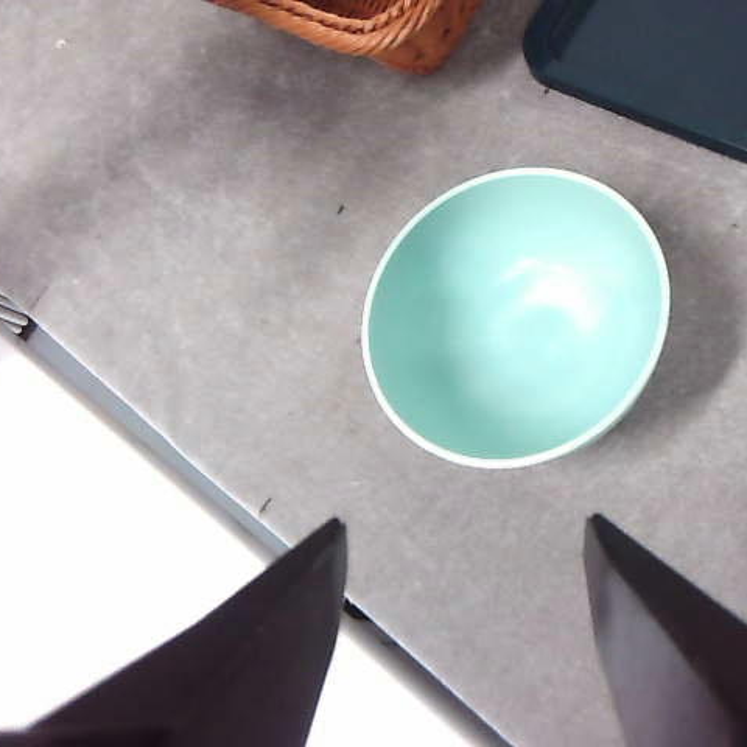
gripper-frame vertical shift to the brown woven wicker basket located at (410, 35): up by 9.9 cm
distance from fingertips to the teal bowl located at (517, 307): 20.7 cm
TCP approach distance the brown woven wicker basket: 25.0 cm
